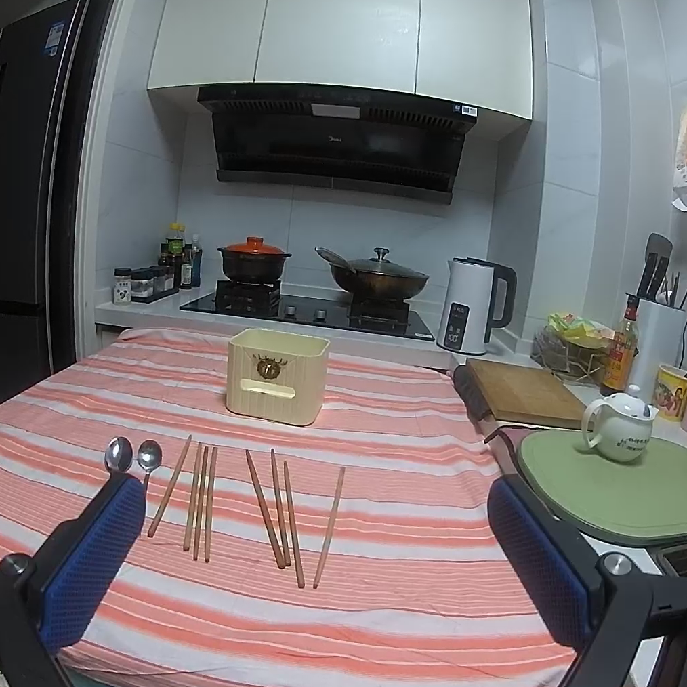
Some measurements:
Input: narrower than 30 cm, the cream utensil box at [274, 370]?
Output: Yes.
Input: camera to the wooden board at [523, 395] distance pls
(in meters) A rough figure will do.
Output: It's roughly 0.71 m from the lens.
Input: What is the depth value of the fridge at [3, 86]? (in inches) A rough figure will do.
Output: The fridge at [3, 86] sits about 36 in away.
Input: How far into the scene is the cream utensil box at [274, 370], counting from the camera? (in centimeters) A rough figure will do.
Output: Estimated at 68 cm.
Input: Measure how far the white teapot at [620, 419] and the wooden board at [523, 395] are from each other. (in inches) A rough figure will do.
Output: Around 10 in.
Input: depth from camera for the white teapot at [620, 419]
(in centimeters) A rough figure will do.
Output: I'd estimate 47 cm.
